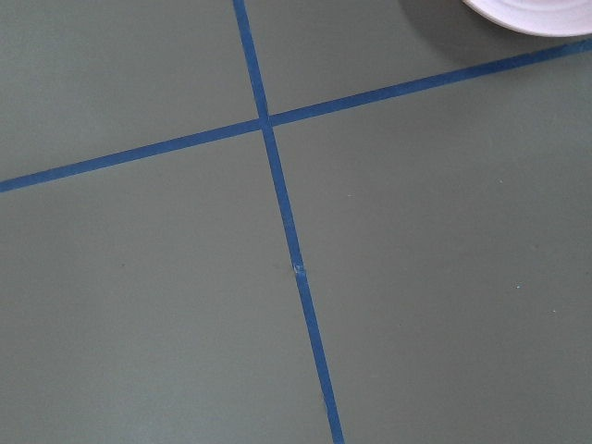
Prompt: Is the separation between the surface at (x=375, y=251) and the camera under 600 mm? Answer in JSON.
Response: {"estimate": true}

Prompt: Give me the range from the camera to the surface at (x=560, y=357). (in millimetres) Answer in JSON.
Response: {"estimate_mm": 383}

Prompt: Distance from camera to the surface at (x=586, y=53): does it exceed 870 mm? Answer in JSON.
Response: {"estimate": false}

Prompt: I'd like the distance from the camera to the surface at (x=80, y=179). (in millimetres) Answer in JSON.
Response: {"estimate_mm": 399}

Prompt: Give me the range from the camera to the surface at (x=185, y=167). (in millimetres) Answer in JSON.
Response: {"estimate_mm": 392}

